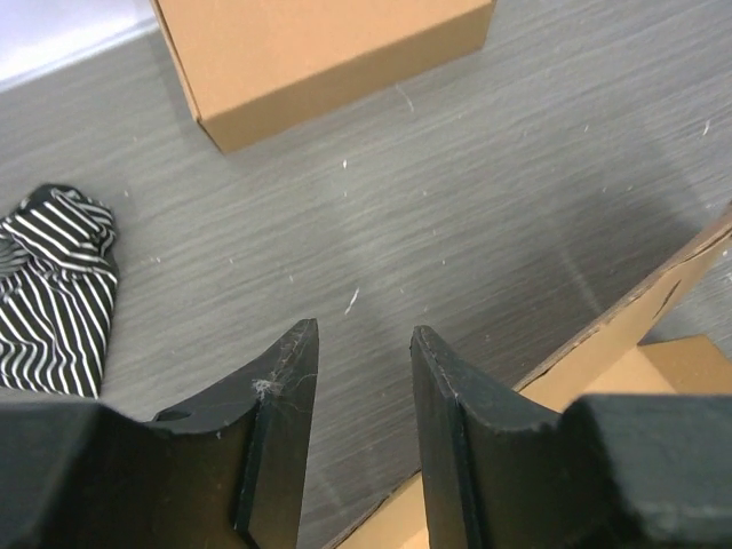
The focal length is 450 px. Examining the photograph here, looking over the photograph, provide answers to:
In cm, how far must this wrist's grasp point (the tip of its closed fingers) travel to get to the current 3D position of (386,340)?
22.2

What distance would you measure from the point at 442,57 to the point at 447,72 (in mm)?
15

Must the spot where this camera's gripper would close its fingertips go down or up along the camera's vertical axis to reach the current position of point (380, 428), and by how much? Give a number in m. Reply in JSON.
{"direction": "down", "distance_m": 0.103}

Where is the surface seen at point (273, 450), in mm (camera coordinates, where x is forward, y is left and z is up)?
(82, 17, -32)

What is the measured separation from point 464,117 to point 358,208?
12.8cm

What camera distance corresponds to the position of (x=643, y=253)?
368 millimetres

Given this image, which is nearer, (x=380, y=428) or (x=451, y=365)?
(x=451, y=365)

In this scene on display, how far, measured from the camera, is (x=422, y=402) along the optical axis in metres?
0.116

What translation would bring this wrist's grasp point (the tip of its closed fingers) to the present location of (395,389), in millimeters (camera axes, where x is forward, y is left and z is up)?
(210, -25, -73)

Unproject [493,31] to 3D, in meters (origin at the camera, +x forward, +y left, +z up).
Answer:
(0.417, -0.119, 0.230)

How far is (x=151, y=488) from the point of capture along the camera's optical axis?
0.044m

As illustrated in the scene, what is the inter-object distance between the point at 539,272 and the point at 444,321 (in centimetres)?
8.9

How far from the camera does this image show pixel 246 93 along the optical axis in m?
0.352

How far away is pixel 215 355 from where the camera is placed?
37.4 cm

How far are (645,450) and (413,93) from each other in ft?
1.372

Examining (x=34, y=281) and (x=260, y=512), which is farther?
(x=34, y=281)

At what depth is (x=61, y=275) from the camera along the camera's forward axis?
0.353 metres

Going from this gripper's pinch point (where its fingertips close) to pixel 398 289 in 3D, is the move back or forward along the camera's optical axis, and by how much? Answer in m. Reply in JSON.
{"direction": "forward", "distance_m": 0.226}

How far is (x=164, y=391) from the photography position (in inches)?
14.58

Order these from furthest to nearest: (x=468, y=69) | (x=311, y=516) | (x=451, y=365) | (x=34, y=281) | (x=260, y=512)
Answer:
1. (x=468, y=69)
2. (x=34, y=281)
3. (x=311, y=516)
4. (x=451, y=365)
5. (x=260, y=512)

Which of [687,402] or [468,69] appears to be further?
[468,69]

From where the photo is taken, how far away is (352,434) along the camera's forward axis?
0.355 metres

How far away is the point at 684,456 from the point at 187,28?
1.422 ft

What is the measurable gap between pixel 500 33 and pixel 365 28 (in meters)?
0.142

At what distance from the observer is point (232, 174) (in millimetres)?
404

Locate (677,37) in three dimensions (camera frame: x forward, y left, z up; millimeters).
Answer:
(404, -284, 218)

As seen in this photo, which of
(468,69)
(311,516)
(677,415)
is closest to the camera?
(677,415)
